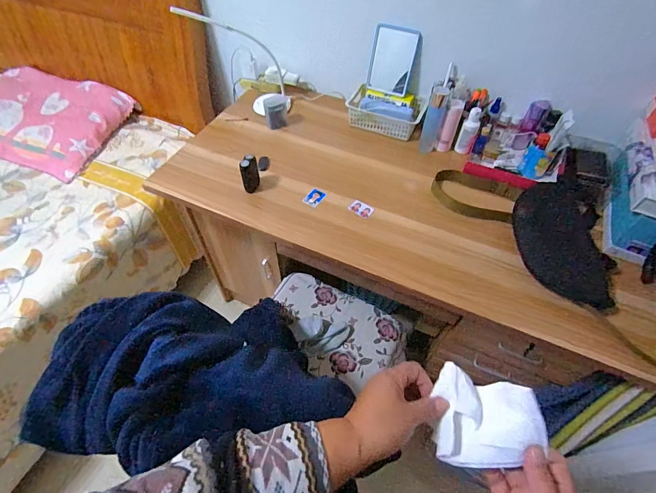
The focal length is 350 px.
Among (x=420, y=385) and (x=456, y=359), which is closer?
(x=420, y=385)

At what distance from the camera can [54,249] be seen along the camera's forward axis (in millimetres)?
1097

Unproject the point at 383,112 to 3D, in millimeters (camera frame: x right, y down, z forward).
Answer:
(162, -391, 1026)

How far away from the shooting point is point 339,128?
1.17 meters

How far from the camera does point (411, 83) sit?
1.03 m

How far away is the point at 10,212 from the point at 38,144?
31.3 centimetres

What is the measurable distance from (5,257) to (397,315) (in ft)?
3.95

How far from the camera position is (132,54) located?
1334mm

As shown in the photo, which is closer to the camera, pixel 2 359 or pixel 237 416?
pixel 237 416

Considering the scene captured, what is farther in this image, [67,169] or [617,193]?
[67,169]

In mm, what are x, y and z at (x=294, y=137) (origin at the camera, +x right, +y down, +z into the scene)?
(-106, -345, 1117)

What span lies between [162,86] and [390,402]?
4.579 feet

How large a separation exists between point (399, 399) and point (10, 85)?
2.03 metres

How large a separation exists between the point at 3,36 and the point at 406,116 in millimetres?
1840

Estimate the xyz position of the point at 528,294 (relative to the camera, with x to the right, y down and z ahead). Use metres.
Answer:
(0.434, 0.105, 0.761)

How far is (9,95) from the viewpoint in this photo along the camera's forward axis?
145.1 centimetres

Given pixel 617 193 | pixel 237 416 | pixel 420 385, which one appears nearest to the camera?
pixel 420 385

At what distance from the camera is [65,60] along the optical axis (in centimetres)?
152.4

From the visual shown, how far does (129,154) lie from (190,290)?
0.61 m

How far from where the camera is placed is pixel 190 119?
1.33 m

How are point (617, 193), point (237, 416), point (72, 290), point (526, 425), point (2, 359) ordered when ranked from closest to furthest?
point (526, 425), point (237, 416), point (617, 193), point (2, 359), point (72, 290)

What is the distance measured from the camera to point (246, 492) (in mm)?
286

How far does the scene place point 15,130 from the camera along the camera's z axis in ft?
4.50
